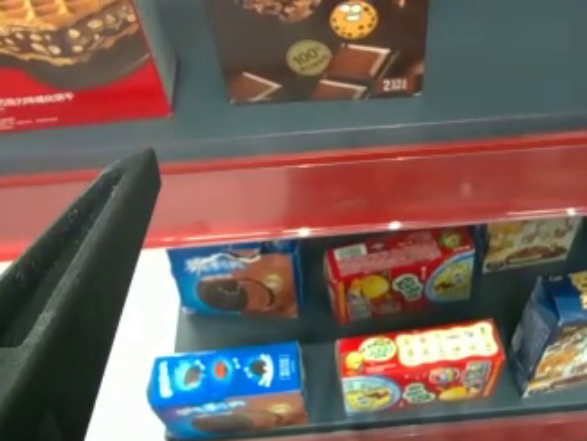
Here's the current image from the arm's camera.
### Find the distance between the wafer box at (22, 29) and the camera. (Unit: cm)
21.0 cm or so.

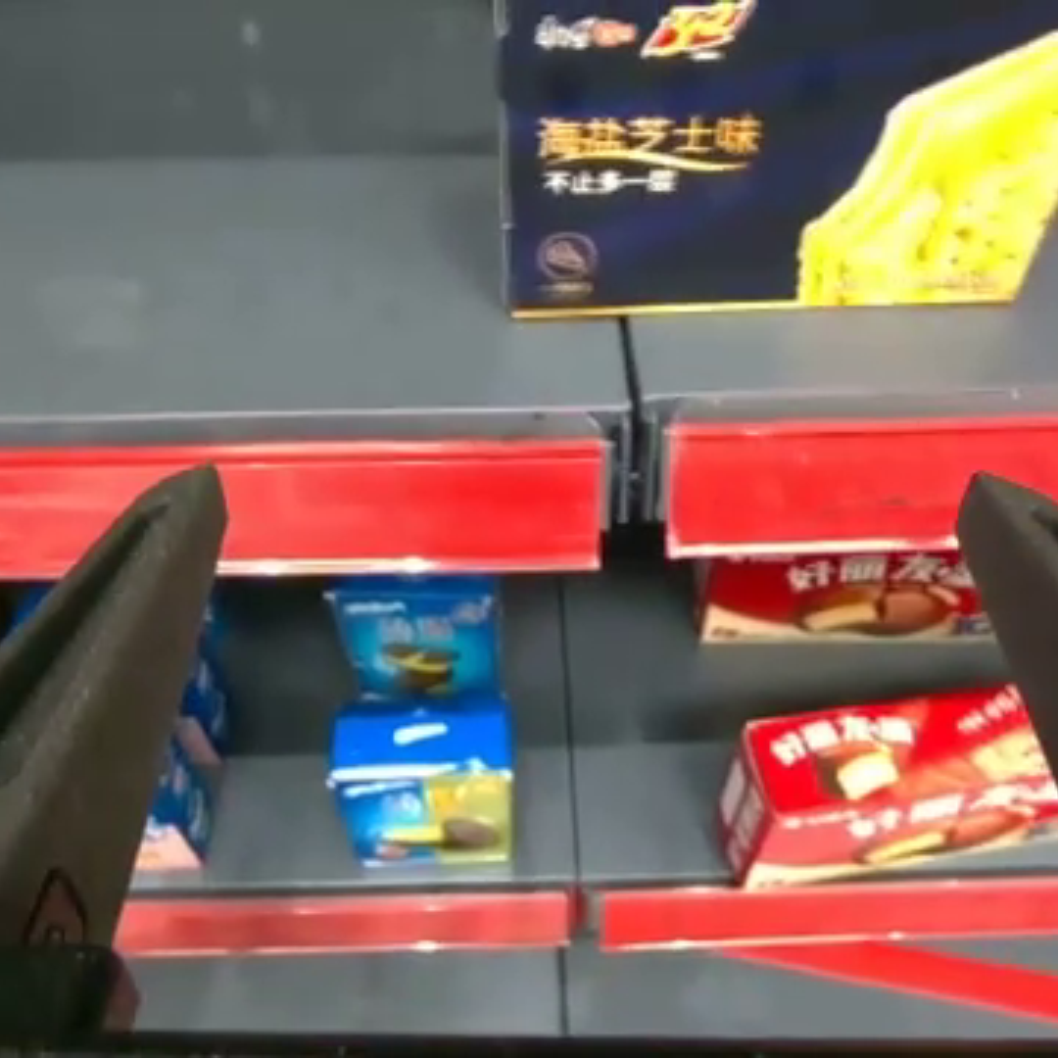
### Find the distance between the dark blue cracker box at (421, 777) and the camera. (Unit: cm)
50.9 cm or so.

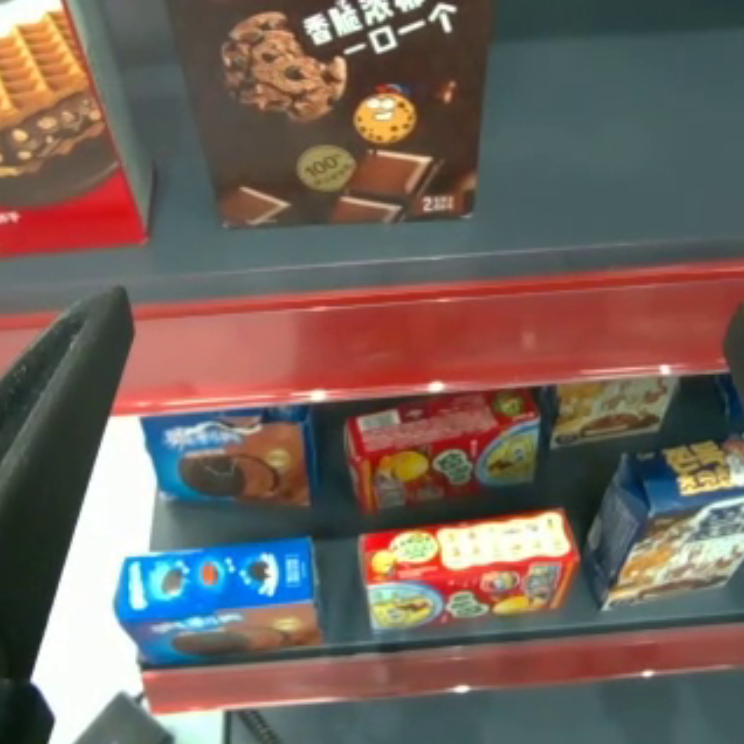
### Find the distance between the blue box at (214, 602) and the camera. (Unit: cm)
47.0 cm or so.

